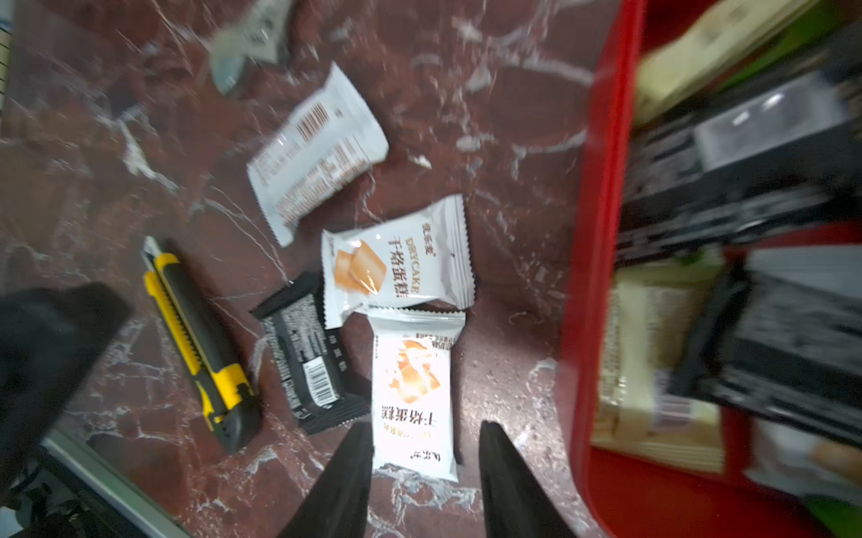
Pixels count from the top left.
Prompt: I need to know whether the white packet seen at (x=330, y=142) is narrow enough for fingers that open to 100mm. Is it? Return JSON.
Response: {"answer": true}

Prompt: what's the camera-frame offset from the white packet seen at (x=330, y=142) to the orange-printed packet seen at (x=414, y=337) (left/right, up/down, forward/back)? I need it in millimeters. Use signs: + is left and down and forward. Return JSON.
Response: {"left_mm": -47, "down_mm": 100, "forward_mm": -11}

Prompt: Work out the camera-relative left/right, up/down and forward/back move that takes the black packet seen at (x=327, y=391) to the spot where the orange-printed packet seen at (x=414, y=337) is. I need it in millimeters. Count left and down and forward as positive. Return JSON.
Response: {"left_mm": -50, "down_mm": -33, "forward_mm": -16}

